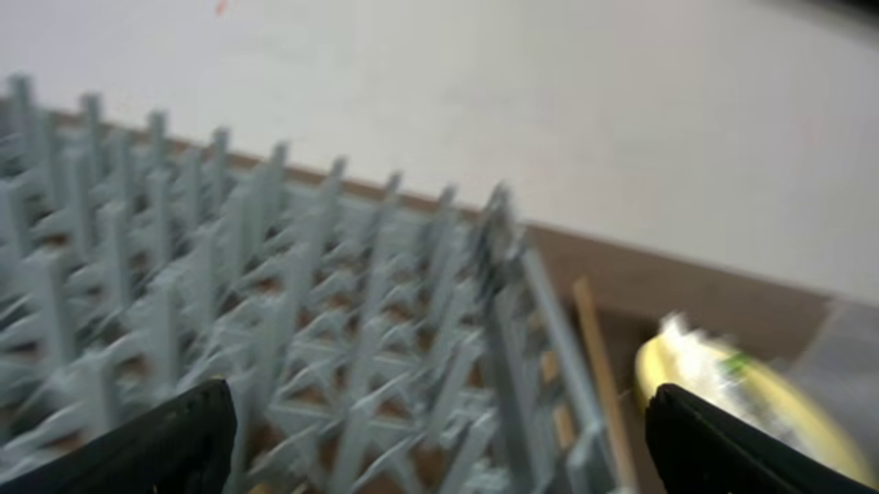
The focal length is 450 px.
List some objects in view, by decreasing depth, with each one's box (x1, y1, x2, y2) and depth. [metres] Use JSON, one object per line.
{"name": "wooden stick", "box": [573, 277, 637, 491], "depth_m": 0.432}
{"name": "yellow bowl", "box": [636, 336, 878, 489], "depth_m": 0.374}
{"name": "gray plastic dish rack", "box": [0, 77, 617, 494], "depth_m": 0.235}

